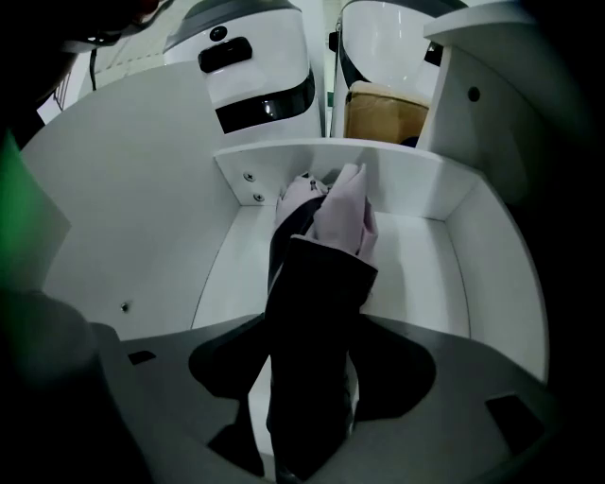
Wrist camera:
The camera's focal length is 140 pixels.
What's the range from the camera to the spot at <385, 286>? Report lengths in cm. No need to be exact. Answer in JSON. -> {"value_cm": 12}
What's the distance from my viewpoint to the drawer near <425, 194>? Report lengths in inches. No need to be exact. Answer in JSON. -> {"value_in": 5}
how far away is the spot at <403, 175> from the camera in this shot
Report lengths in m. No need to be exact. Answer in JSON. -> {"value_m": 0.11}
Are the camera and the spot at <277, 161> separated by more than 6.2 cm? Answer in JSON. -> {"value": true}
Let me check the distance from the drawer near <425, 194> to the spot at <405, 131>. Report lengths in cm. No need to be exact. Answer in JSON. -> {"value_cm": 15}
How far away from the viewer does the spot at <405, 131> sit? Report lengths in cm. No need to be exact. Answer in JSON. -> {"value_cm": 17}
